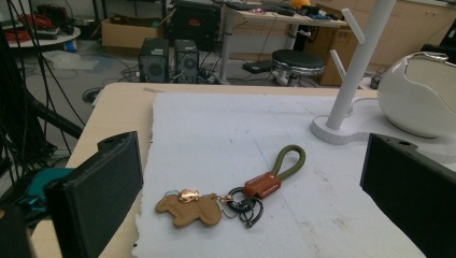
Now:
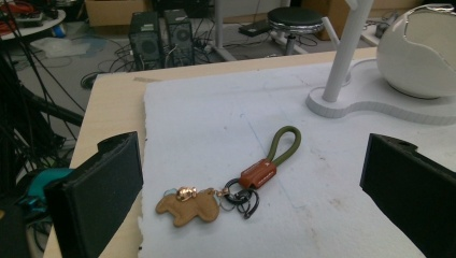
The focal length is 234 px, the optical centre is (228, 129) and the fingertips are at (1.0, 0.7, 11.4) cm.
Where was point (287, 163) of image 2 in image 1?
[291, 180]
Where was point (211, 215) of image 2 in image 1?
[213, 219]
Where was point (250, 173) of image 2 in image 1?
[254, 183]
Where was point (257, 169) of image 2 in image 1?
[262, 180]
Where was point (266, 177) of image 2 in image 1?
[270, 189]
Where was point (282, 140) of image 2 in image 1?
[286, 158]
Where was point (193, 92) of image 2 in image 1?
[201, 106]
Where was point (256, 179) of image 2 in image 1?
[260, 190]
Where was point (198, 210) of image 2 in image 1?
[200, 213]
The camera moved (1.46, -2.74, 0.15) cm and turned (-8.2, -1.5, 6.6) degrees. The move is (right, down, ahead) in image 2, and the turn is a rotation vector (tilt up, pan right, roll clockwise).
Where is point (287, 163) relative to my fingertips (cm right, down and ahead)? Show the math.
Same point in image 1: (291, 180)
Lens distortion: small
With the camera's turn undone = (291, 180) rotated by (8.2, 1.5, -6.6) degrees = (300, 138)
Disparity in y = 138 - 163 = -25 px
Pixels from centre = 138 - 129 = 9 px
Depth = (focal length * move down - pixels from centre * move ahead) / disparity = (234 * (-2.74) - 9 * 0.15) / (-25) = (-641.16 - 1.35) / (-25) = -642.51 / (-25) = 25.7 cm
Right of the camera = (x - centre x) * depth / focal length = (287 - 228) * 25.7 / 234 = 6.5 cm
Down from the camera = (y - centre y) * depth / focal length = (163 - 129) * 25.7 / 234 = 3.7 cm
Offset = (right, down, depth) - fingertips = (6.5, 3.7, 25.7) - (1.0, 0.7, 11.4) = (5.5, 3.0, 14.3) cm
Between the fingers? no
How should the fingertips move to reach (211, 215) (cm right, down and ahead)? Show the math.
Same point in image 1: (213, 219)
Lens distortion: small
With the camera's turn undone = (213, 219) rotated by (8.2, 1.5, -6.6) degrees = (228, 183)
Disparity in y = 183 - 215 = -32 px
Pixels from centre = 183 - 129 = 54 px
Depth = (focal length * move down - pixels from centre * move ahead) / disparity = (234 * (-2.74) - 54 * 0.15) / (-32) = (-641.16 - 8.1) / (-32) = -649.26 / (-32) = 20.3 cm
Right of the camera = (x - centre x) * depth / focal length = (211 - 228) * 20.3 / 234 = -1.5 cm
Down from the camera = (y - centre y) * depth / focal length = (215 - 129) * 20.3 / 234 = 7.5 cm
Offset = (right, down, depth) - fingertips = (-1.5, 7.5, 20.3) - (1.0, 0.7, 11.4) = (-2.5, 6.8, 8.9) cm
Between the fingers? no
